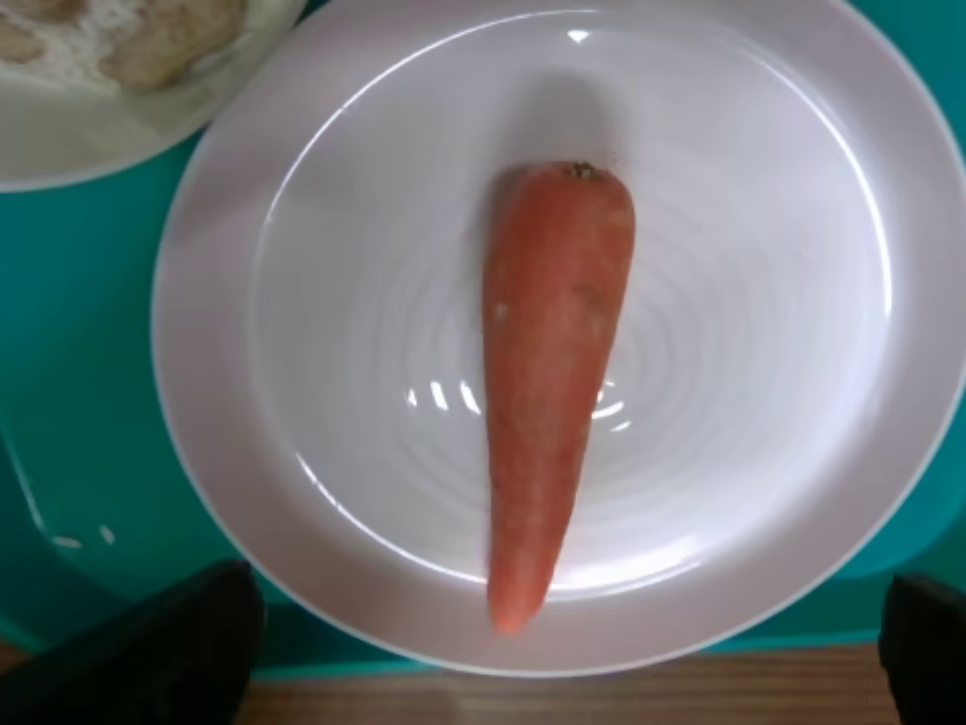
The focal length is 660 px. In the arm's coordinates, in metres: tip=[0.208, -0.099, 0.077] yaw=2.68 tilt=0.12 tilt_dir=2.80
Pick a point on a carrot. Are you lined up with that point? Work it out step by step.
Carrot: pixel (556, 272)
Where the gripper would land: (539, 409)
Error right in the picture ≈ 0.004 m
Error up in the picture ≈ 0.032 m
Picture right, in the arm's axes = (cos(yaw), sin(yaw)) = (cos(2.68), sin(2.68)) = (-0.895, 0.445)
Picture up, in the arm's axes = (-sin(yaw), cos(yaw)) = (-0.445, -0.895)
Move = error right × picture right + error up × picture up = 0.004 × (-0.895, 0.445) + 0.032 × (-0.445, -0.895) = (-0.018, -0.027) m
Goal = tip + move = (0.208, -0.099) + (-0.018, -0.027) = (0.190, -0.126) m
Length of the move = √((-0.018)² + (-0.027)²) = 0.032 m
Lined up (within 0.02 m)? 0.032 ≥ 0.02, so no
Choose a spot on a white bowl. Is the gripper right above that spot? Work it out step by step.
White bowl: pixel (747, 103)
Where the gripper would land: (539, 409)
Error right in the picture ≈ 0.048 m
Error up in the picture ≈ 0.062 m
Picture right, in the arm's axes = (cos(yaw), sin(yaw)) = (cos(2.68), sin(2.68)) = (-0.895, 0.445)
Picture up, in the arm's axes = (-sin(yaw), cos(yaw)) = (-0.445, -0.895)
Move = error right × picture right + error up × picture up = 0.048 × (-0.895, 0.445) + 0.062 × (-0.445, -0.895) = (-0.071, -0.034) m
Goal = tip + move = (0.208, -0.099) + (-0.071, -0.034) = (0.137, -0.133) m
Length of the move = √((-0.071)² + (-0.034)²) = 0.079 m
Lined up (within 0.02 m)? 0.079 ≥ 0.02, so no
